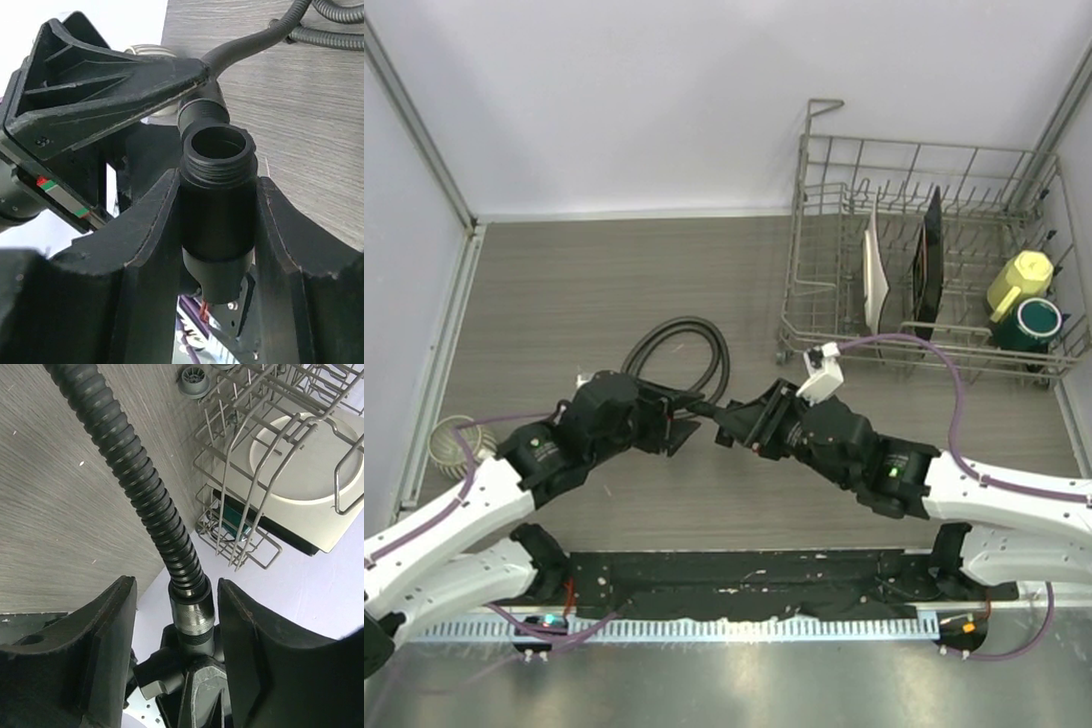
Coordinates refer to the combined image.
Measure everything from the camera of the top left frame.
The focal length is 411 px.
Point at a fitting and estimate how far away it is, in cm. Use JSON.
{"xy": [216, 202], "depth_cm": 11.7}
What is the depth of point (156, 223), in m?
0.097
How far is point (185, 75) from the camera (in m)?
0.164
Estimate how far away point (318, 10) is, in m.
0.359
